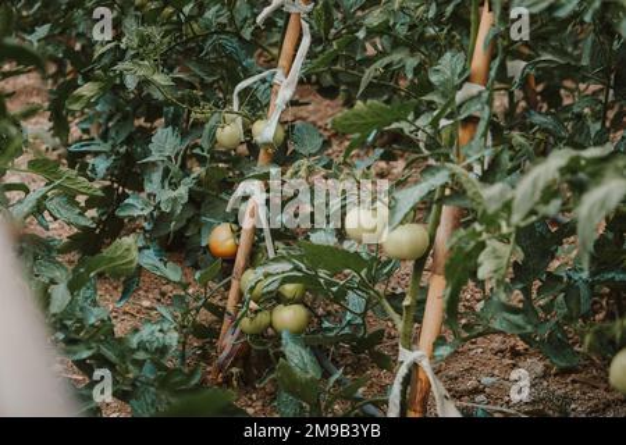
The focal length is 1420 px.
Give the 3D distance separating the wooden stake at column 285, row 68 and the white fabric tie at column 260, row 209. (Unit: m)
0.26

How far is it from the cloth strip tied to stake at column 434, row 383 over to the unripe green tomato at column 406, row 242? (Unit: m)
0.20

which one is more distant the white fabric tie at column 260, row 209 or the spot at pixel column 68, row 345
white fabric tie at column 260, row 209

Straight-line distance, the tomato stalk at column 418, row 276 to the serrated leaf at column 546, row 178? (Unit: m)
0.39

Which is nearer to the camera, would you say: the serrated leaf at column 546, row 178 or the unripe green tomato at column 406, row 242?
serrated leaf

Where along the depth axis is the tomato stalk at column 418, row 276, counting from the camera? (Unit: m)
1.98

